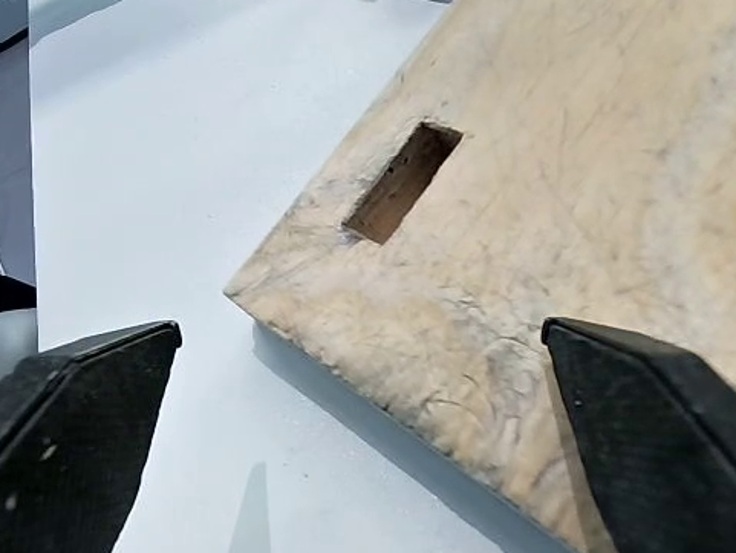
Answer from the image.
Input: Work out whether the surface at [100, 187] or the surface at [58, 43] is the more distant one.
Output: the surface at [58, 43]
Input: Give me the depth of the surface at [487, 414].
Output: 9.6 cm
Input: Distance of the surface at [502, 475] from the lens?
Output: 9.0 cm
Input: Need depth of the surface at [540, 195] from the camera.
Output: 11.5 cm
